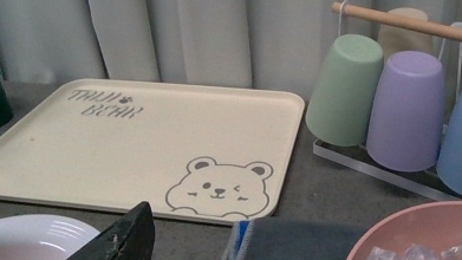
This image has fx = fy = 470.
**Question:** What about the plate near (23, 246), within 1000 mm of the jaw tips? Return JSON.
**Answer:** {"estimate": true}

